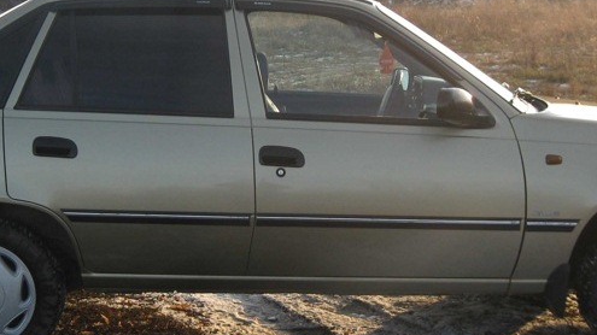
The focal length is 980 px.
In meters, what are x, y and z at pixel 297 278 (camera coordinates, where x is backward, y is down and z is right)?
(-4.62, 0.52, -0.01)

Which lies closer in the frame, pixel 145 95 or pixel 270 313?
pixel 145 95

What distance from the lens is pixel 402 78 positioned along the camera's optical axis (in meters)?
4.84

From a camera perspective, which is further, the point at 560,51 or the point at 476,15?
the point at 476,15

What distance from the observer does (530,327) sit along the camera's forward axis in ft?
16.9

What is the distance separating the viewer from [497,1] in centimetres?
2736

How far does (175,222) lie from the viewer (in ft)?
14.7

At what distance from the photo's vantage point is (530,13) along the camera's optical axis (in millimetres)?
23911

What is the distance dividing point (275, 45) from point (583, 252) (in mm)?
1836

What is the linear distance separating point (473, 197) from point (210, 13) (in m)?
1.51

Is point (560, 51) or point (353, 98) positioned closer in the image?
point (353, 98)

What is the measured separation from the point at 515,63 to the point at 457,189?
12.7 meters

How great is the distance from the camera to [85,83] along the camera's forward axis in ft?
15.0

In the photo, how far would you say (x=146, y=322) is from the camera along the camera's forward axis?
5213 mm

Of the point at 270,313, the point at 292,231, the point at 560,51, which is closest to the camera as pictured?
the point at 292,231

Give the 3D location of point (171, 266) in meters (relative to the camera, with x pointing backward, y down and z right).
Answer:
(-4.59, 0.46, -0.59)

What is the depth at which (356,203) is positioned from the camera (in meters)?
4.46

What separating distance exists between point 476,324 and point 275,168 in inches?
59.8

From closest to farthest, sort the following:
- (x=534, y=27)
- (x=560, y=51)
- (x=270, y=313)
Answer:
(x=270, y=313), (x=560, y=51), (x=534, y=27)

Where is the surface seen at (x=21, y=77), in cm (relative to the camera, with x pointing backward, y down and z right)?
(-455, -42, -130)

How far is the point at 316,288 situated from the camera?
4.64m

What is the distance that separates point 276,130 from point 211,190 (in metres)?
0.40

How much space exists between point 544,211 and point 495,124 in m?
0.46
